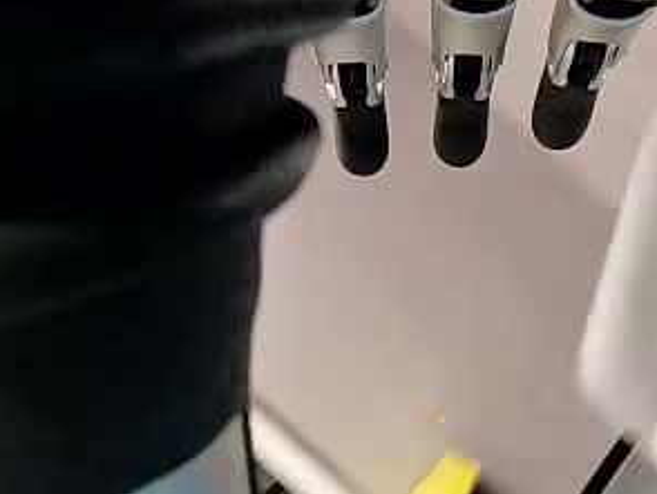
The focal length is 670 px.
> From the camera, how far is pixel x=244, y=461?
about 85 mm
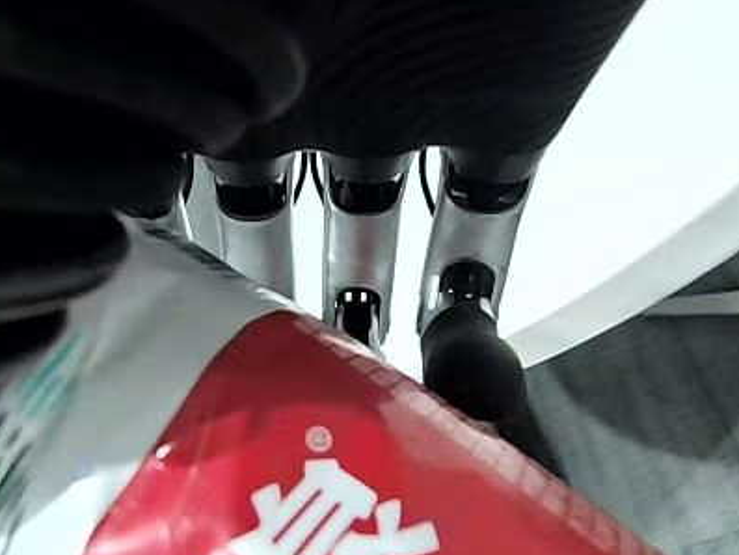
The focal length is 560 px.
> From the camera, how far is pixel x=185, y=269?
about 77 mm
